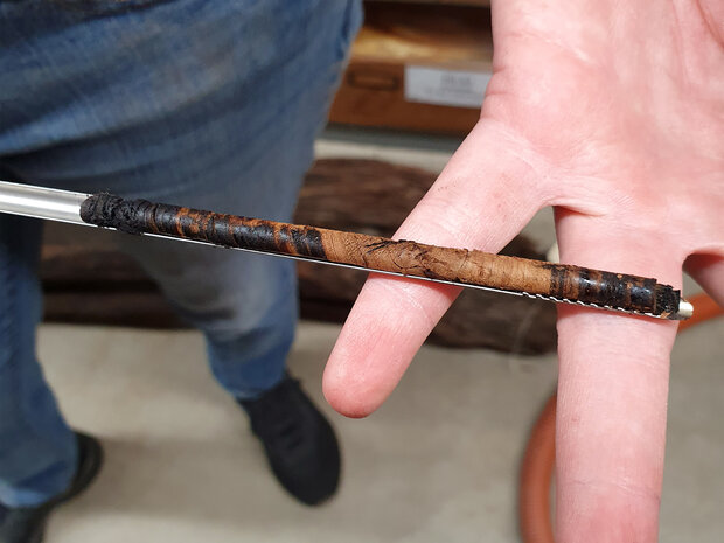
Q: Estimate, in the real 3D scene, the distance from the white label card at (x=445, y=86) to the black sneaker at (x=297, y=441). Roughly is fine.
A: 0.51 m.
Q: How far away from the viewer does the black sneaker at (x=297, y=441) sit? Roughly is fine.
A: 1.02 m.
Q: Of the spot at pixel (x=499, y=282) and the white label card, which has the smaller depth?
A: The spot at pixel (x=499, y=282).
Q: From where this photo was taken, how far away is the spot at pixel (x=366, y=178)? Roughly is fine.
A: 1.20 m.
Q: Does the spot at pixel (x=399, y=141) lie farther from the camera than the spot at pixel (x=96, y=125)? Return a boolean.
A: True
